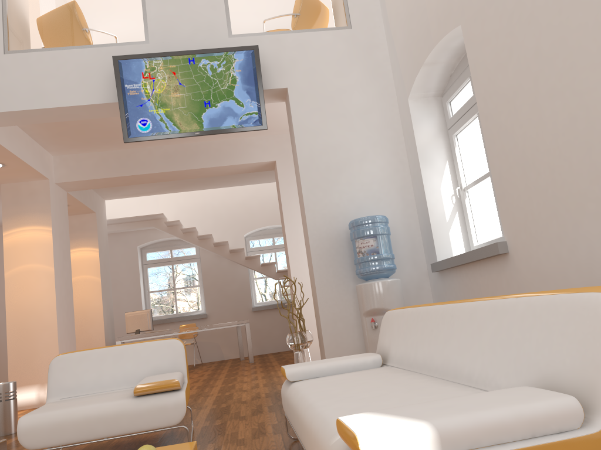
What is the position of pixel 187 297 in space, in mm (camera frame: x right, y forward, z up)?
(-2852, 13138, -1844)

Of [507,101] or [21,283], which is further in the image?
[21,283]

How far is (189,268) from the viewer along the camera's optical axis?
1328 centimetres

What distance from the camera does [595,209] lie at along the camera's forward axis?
103 inches

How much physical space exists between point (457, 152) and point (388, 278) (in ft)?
4.47

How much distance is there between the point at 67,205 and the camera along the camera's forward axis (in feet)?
25.5

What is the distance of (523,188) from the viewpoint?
128 inches

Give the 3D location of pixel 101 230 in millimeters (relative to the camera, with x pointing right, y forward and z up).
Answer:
(-3653, 9543, -102)

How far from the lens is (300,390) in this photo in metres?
2.39

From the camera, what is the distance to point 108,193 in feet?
31.7

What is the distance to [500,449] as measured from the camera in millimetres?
1128

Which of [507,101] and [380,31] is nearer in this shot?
[507,101]

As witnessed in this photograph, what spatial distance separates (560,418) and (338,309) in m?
3.81

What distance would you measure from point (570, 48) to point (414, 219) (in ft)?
8.80

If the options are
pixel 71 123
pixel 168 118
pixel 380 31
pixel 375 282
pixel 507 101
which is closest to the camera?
pixel 507 101

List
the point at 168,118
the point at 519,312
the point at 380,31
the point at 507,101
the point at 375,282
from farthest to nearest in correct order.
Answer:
1. the point at 380,31
2. the point at 168,118
3. the point at 375,282
4. the point at 507,101
5. the point at 519,312

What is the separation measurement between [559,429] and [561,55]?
2218 millimetres

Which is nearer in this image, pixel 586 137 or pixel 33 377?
pixel 586 137

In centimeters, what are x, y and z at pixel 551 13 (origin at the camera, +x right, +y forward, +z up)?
(134, 277, 113)

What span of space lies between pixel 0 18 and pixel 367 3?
3.73 m

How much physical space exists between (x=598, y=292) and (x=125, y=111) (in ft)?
15.0

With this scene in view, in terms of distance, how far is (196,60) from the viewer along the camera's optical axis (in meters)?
5.03

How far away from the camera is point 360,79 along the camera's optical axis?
213 inches
